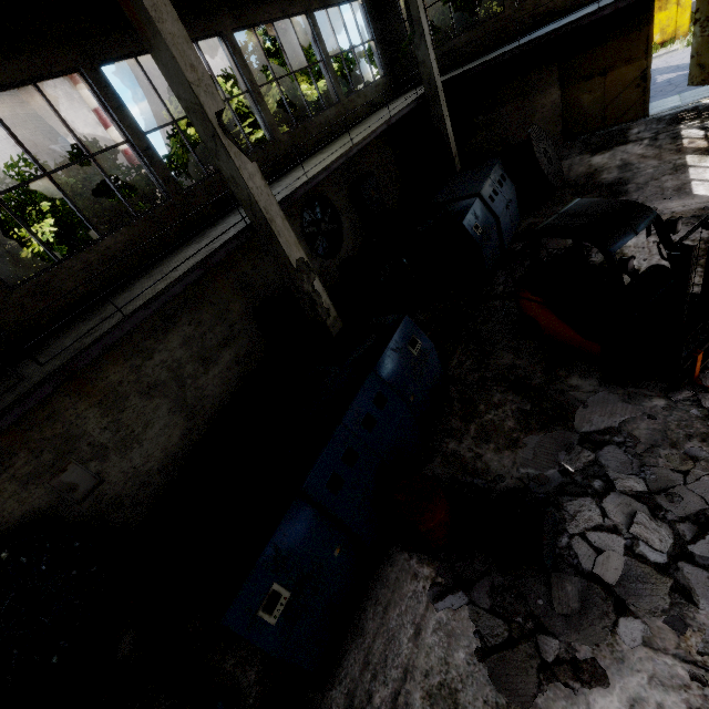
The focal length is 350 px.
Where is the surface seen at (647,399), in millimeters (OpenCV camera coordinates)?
(4423, 677, 5352)

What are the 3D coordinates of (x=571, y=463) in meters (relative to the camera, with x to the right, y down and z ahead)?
(3.07, 1.55, 5.03)

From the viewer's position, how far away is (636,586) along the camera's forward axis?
12.7 feet

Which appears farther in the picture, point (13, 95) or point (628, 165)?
point (13, 95)

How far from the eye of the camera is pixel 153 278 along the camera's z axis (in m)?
6.77

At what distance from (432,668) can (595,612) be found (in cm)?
191

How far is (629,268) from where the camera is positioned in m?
4.79

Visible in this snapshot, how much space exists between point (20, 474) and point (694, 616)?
9763 mm

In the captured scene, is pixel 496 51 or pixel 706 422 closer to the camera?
pixel 706 422

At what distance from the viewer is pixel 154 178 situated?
316 inches

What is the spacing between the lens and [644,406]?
530 cm

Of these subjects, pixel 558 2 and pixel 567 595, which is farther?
pixel 558 2

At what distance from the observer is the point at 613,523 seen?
13.6 feet

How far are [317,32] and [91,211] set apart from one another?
15120mm

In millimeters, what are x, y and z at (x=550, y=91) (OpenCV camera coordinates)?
(7584, -10205, 13750)

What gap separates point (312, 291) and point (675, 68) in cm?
2281

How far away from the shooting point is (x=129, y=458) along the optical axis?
7707 millimetres

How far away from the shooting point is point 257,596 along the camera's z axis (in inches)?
153

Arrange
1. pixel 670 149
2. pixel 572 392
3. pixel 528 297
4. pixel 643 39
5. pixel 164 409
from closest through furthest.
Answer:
pixel 572 392, pixel 528 297, pixel 164 409, pixel 670 149, pixel 643 39

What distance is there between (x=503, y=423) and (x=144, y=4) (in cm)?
829

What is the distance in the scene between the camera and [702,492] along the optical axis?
13.9ft

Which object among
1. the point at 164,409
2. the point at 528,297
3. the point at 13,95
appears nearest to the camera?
the point at 528,297

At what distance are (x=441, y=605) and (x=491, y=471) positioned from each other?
199cm
